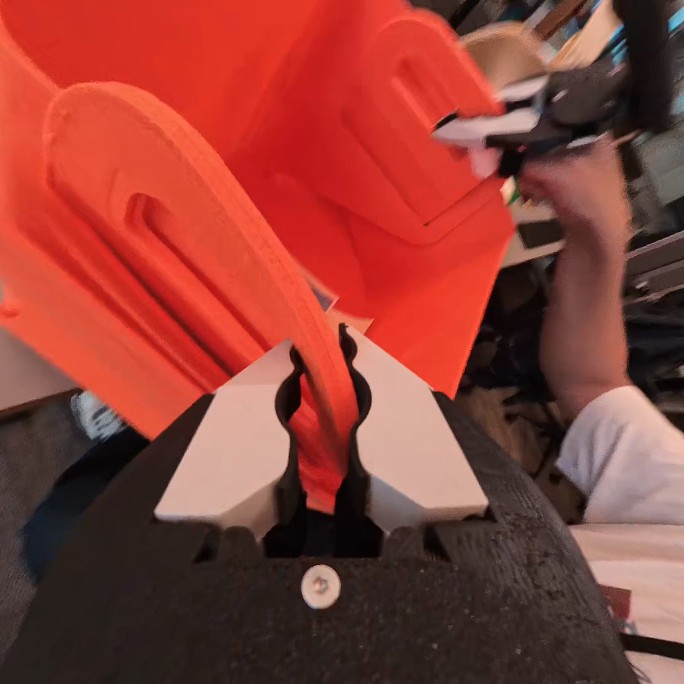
depth of the spot at (89, 529)
In meters, please. Number only.
Answer:
0.057
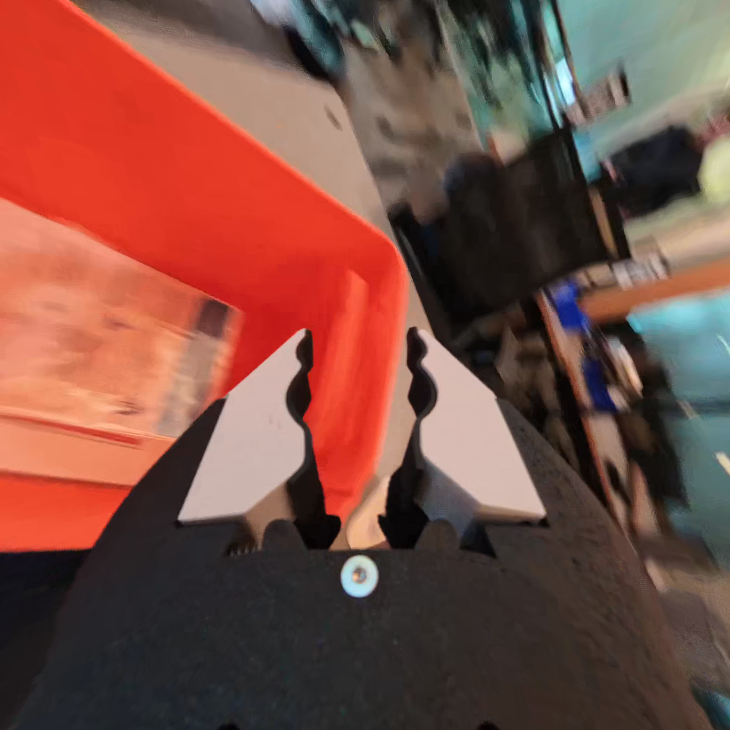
depth of the spot at (137, 291)
In meters, please. Number only.
Answer:
0.412
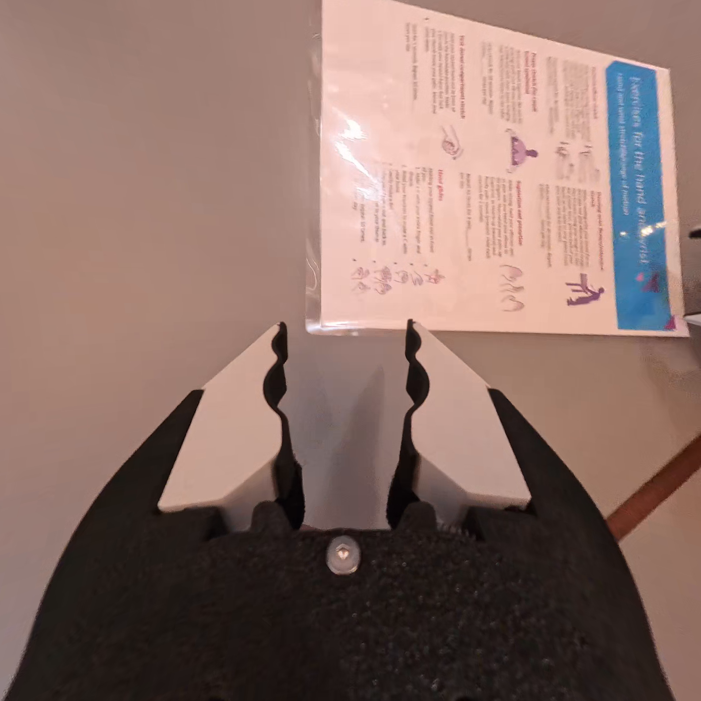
depth of the spot at (428, 457)
In meters, please. Number only.
Answer:
0.070
